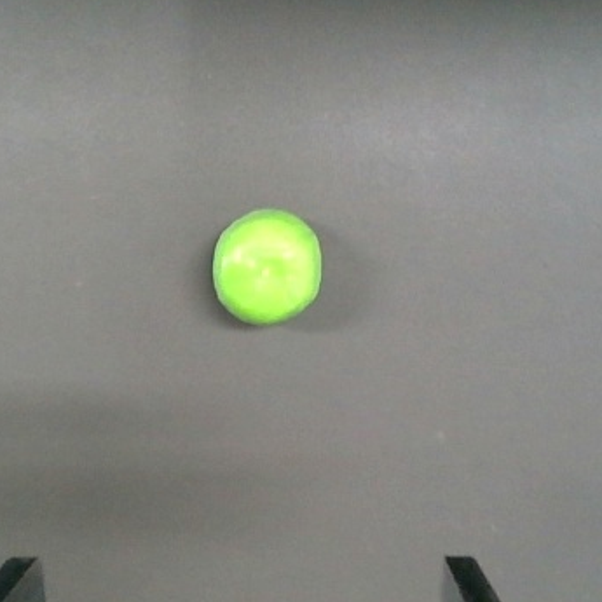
Jaw opening for the apple? 0.068m
What's the z-distance of the apple from the camera? 0.402m
